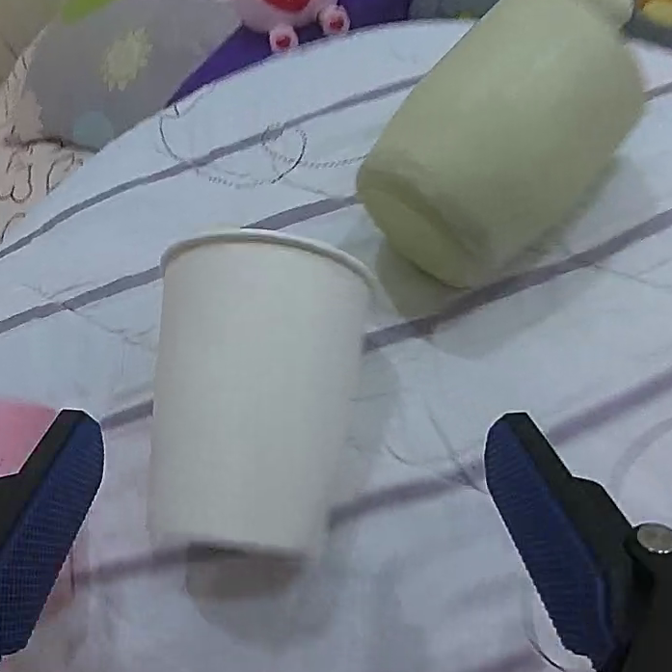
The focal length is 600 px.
Centring the pale green cup near (496, 147) horizontally in the photo means moving it to the left.
For the pale green cup near (496, 147) to get to the white paper cup near (255, 388), it must be dragged across the image to the left.
The vertical direction in the picture that takes the white paper cup near (255, 388) to the pale green cup near (496, 147) is up.
